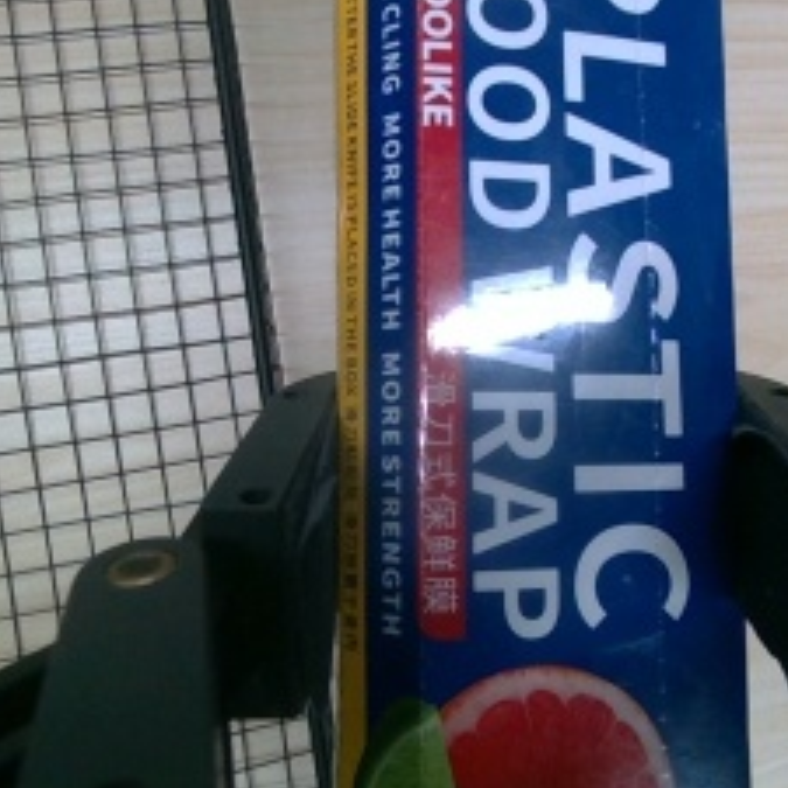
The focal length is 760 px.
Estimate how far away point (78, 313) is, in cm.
24.4
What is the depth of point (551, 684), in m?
0.08
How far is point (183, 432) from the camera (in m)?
0.25
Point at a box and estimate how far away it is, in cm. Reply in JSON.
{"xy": [544, 621], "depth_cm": 8.2}
